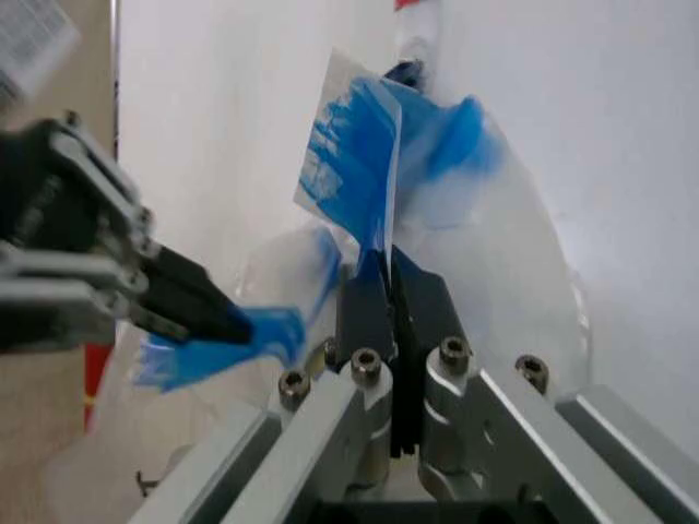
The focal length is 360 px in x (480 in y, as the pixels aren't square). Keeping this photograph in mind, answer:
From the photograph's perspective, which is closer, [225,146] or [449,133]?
[449,133]

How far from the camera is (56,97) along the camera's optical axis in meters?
1.62

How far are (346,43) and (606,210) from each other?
0.26 meters

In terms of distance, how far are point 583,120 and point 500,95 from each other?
5.7 cm

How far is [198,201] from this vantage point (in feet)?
1.86

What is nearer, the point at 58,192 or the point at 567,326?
the point at 58,192

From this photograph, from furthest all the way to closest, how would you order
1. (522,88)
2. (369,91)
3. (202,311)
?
(522,88), (202,311), (369,91)

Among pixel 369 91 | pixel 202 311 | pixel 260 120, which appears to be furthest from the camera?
pixel 260 120

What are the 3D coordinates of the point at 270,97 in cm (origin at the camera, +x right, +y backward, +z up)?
(-9.5, -44.1, 15.5)

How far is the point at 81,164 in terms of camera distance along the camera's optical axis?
16.4 cm

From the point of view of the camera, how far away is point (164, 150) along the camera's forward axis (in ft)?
2.14

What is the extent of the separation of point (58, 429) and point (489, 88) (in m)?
1.21

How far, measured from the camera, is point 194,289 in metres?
0.19

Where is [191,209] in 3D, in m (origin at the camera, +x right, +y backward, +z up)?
(-0.254, -0.582, 0.067)

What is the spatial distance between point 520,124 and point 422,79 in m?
0.09

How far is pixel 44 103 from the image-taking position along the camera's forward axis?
1.59 m

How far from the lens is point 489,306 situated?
0.807ft

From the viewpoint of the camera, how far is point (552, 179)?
239mm

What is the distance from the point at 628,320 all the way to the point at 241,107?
45.4 cm

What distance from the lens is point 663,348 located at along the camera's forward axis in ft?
0.66

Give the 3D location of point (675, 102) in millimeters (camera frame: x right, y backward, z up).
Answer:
(186, -199, 68)

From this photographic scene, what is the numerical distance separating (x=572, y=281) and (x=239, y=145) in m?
0.41

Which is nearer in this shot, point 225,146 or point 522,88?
point 522,88
